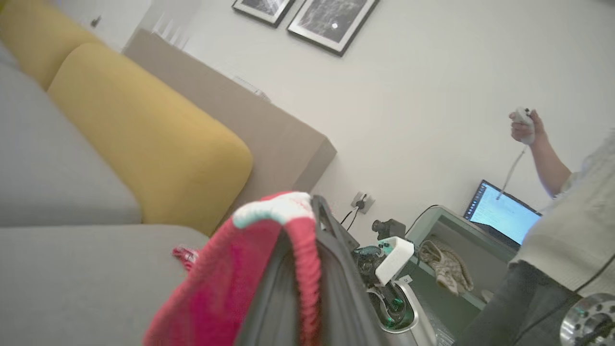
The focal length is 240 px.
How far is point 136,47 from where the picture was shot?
145.8 cm

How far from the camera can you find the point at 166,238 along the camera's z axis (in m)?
0.608

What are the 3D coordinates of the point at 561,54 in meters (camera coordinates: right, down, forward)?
(1.246, -0.631, 1.064)

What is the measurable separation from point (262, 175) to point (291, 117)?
29.1cm

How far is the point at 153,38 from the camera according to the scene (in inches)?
56.10

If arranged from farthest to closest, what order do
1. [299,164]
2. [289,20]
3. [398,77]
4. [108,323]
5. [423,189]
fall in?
[289,20] → [398,77] → [423,189] → [299,164] → [108,323]

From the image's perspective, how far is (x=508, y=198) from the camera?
102.2 centimetres

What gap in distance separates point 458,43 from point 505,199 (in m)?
0.827

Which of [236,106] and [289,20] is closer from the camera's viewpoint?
[236,106]

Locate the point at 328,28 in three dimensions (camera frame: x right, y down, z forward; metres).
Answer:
(0.128, -0.923, 1.377)

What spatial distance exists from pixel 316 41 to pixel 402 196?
1027mm

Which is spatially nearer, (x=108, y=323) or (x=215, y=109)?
(x=108, y=323)

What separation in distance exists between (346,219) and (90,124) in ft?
4.015

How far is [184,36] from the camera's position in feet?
5.503

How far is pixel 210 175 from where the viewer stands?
831 mm

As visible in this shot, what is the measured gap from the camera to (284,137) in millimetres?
1054

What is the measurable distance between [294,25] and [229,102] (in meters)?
0.708

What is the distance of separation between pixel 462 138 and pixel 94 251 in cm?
138.9

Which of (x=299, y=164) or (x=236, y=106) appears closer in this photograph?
(x=299, y=164)

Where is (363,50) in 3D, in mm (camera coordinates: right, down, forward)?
(319, -754, 1320)

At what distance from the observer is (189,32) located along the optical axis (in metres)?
1.688

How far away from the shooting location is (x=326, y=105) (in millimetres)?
1324

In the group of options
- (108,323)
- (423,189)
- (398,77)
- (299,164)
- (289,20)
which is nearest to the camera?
(108,323)
